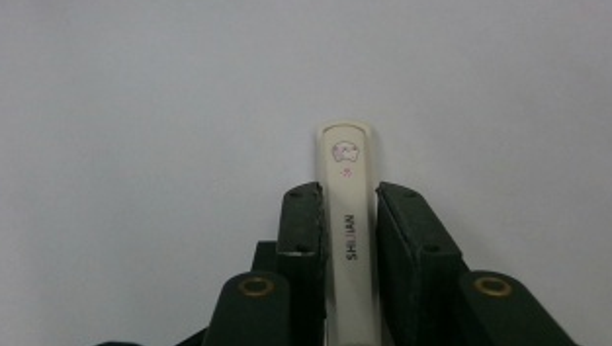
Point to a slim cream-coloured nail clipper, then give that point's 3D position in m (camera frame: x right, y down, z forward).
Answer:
(350, 253), at (0.009, 0.017, 0.088)

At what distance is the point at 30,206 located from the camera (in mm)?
122

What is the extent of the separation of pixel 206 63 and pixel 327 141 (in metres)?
0.06

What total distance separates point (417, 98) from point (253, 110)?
5.0cm

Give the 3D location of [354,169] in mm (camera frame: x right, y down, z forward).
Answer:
(11, -1, 97)

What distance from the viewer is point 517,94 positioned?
12.7 centimetres

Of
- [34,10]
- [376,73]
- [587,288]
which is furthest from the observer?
[34,10]

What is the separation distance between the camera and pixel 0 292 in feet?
0.36

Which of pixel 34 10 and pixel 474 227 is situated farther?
pixel 34 10

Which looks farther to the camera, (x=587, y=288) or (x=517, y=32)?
(x=517, y=32)

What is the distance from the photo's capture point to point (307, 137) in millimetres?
126

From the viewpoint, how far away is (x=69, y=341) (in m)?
0.10

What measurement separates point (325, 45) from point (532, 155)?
71mm

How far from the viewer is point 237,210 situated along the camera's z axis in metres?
0.12

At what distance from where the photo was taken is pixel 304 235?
0.08 m

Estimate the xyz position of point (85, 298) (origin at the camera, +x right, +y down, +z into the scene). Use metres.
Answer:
(-0.057, 0.032, 0.109)

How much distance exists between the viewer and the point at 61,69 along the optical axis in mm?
143

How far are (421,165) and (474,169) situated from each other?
1.5cm
